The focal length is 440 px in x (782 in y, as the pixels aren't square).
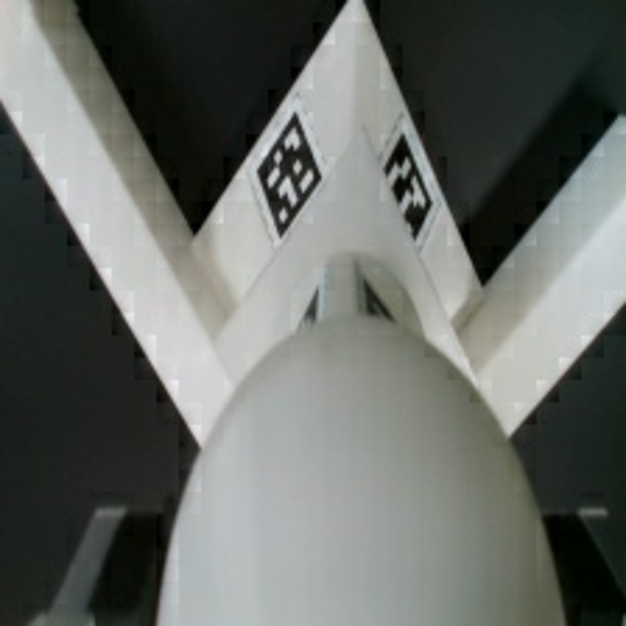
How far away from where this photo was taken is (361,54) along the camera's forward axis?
16.5 cm

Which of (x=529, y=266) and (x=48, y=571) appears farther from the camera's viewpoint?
(x=48, y=571)

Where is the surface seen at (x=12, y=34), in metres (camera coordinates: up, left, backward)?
(0.050, 0.099, -0.143)

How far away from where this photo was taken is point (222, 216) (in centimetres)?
18.2

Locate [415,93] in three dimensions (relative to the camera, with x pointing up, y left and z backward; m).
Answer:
(0.049, -0.040, -0.179)

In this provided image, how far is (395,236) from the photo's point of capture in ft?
0.411

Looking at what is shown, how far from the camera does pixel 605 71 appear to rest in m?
0.177

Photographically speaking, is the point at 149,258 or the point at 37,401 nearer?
the point at 149,258

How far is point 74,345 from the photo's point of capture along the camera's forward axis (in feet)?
0.652

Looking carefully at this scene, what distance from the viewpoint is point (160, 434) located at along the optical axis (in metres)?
0.208

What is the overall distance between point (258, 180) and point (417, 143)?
6.4cm

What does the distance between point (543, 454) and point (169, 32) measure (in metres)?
0.196

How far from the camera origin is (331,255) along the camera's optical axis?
12.6 centimetres

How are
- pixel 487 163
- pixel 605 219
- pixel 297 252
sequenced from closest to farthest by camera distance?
pixel 297 252 → pixel 605 219 → pixel 487 163

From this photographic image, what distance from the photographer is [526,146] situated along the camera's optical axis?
0.599 ft

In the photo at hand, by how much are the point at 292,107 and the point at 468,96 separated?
7.1 cm

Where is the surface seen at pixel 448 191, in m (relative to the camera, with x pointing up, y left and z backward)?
(0.028, -0.055, -0.186)

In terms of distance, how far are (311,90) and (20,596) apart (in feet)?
0.673

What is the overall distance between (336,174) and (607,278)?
10.6 centimetres

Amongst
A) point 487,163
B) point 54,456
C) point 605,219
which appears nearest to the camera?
point 605,219

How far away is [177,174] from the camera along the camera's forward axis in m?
0.184

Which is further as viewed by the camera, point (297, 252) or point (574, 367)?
point (574, 367)

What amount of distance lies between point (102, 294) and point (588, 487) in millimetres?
231
